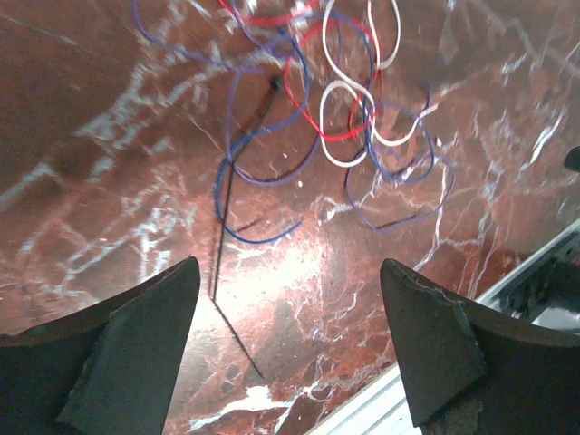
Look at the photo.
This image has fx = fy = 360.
- the point at <352, 295> depth estimate: 12.3 in.
- measured depth of the point at <401, 95>: 12.3 in.
- Euclidean distance the point at <329, 412> to the point at <256, 173>: 8.8 in.
- the point at <352, 295> distance from the point at <268, 358>: 3.5 in.
- depth of the point at <268, 358>: 10.9 in.
